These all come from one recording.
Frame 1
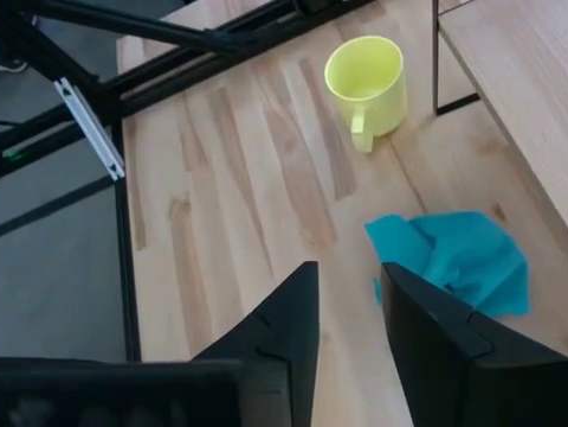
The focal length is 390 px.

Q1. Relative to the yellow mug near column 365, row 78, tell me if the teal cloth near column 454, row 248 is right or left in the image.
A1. right

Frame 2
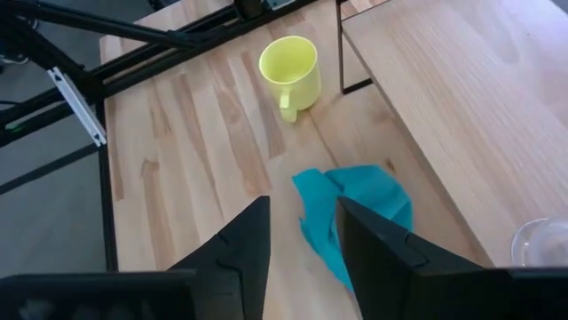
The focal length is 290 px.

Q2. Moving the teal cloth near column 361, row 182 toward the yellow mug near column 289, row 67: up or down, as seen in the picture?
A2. up

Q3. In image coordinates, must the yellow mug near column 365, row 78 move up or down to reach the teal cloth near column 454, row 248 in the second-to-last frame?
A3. down

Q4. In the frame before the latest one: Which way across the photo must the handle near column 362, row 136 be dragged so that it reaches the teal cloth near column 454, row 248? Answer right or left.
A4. right

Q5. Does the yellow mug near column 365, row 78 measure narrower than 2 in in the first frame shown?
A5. no

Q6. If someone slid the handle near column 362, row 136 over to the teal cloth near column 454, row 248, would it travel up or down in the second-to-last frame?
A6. down

